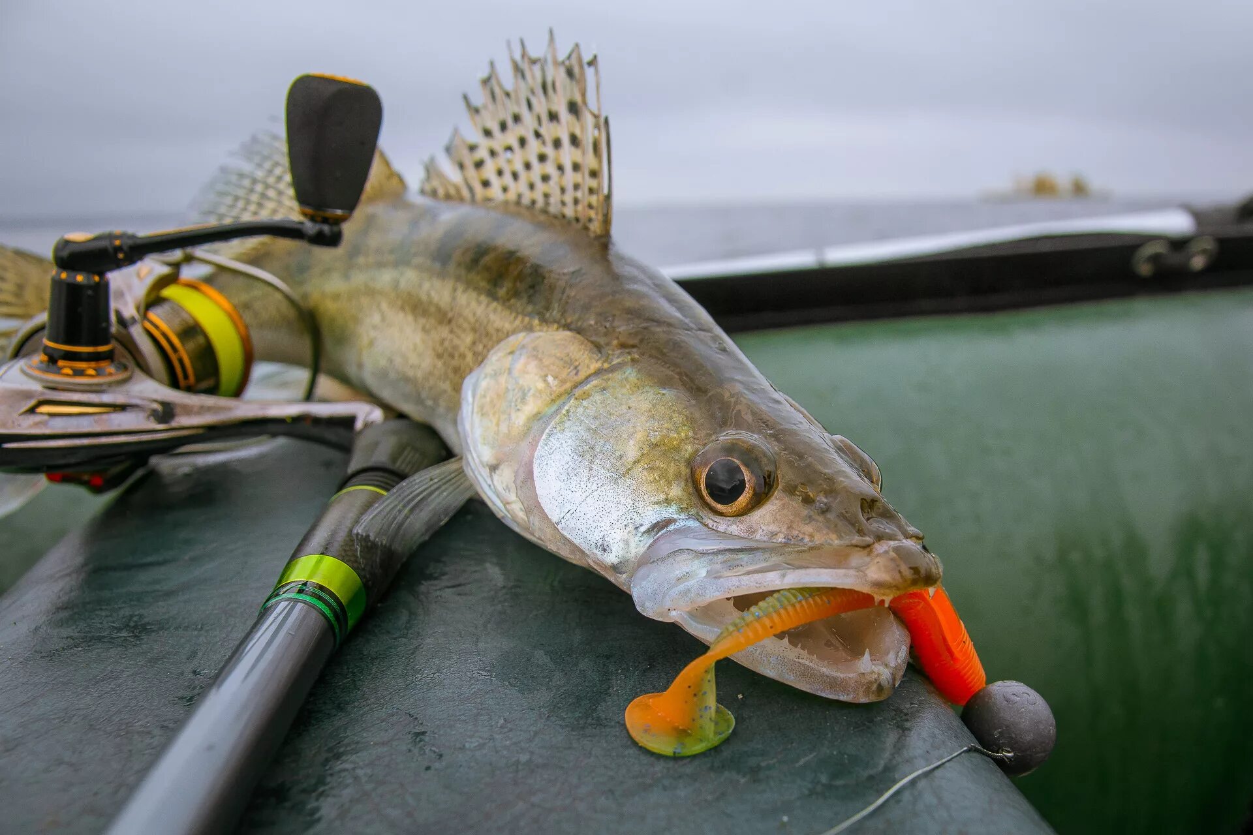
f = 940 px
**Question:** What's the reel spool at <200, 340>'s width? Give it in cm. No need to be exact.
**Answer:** 4 centimetres.

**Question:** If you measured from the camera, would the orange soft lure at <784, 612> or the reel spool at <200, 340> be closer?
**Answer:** The orange soft lure.

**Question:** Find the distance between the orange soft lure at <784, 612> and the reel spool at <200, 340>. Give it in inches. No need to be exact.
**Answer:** 9 inches.

